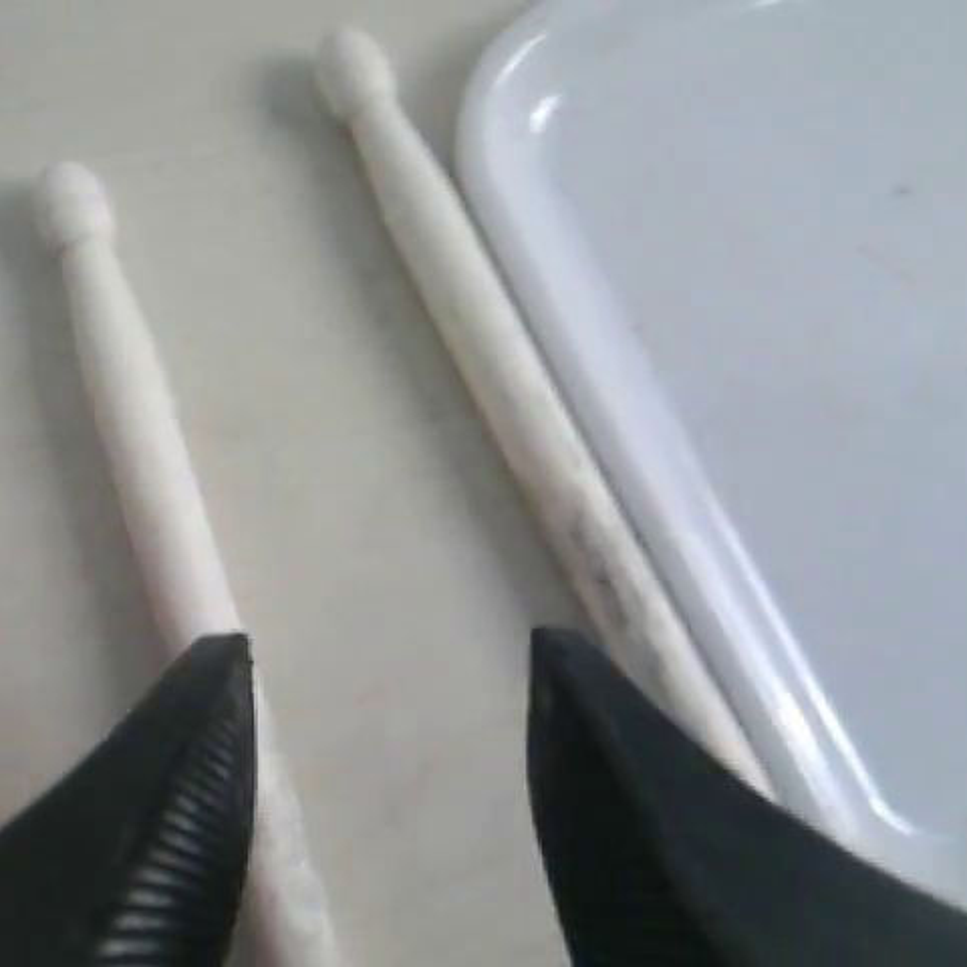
L/R offset to the drumstick near (619, 589): right 41 mm
TCP to the drumstick near (619, 589) along tool axis: 58 mm
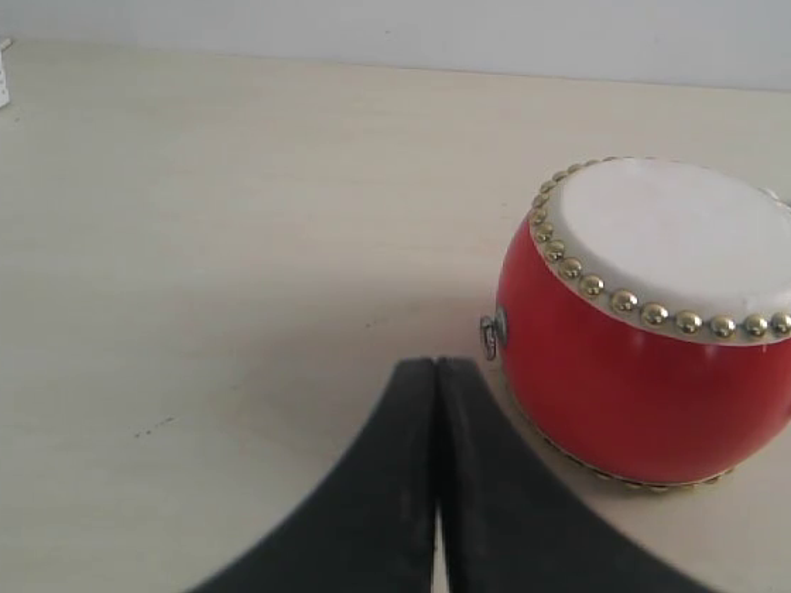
L/R offset to the red drum: right 77 mm
TCP to the red drum along tool axis: 107 mm
